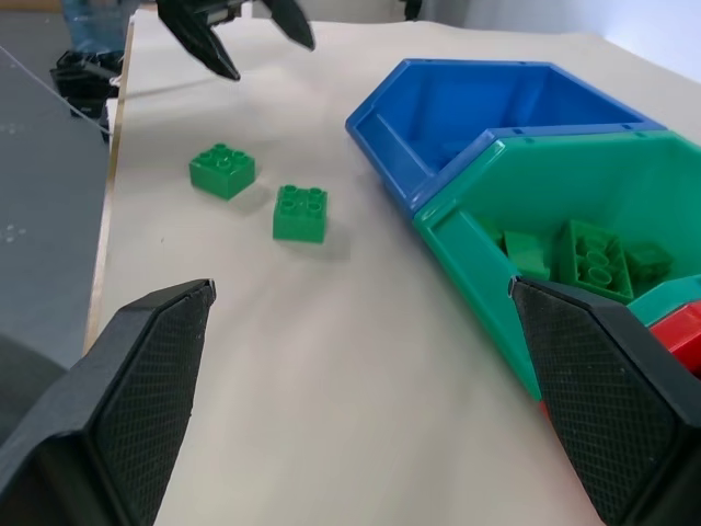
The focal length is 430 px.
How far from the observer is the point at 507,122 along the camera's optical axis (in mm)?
373

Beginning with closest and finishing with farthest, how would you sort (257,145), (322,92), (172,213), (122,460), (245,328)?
(122,460)
(245,328)
(172,213)
(257,145)
(322,92)

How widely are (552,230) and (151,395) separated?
28.1 centimetres

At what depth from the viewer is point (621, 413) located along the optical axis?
6.4 centimetres

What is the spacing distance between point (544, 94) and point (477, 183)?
7.08 inches

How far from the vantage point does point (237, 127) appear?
37.0 cm

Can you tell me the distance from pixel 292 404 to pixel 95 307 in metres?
0.112

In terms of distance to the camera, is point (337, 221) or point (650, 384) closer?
point (650, 384)

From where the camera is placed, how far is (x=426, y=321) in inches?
9.25

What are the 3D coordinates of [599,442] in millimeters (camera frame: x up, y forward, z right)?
(-29, 70, 41)

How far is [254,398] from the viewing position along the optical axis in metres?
0.194

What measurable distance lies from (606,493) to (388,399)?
13.6 centimetres

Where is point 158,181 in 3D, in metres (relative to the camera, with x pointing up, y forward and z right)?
(0.056, 0.304, -0.131)

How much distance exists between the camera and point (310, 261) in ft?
0.863

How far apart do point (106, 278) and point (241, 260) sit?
7.3 cm

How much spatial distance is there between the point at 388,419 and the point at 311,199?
14.3cm

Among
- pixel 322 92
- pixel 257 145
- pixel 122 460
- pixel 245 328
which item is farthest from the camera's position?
pixel 322 92

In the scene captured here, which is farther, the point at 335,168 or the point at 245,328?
the point at 335,168

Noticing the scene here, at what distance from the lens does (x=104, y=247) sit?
0.798 feet

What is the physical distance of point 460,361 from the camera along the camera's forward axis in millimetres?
218

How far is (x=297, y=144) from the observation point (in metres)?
0.360

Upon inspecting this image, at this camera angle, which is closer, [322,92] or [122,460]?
[122,460]

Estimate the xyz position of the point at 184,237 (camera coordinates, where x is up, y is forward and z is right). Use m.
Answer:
(0.015, 0.266, -0.098)
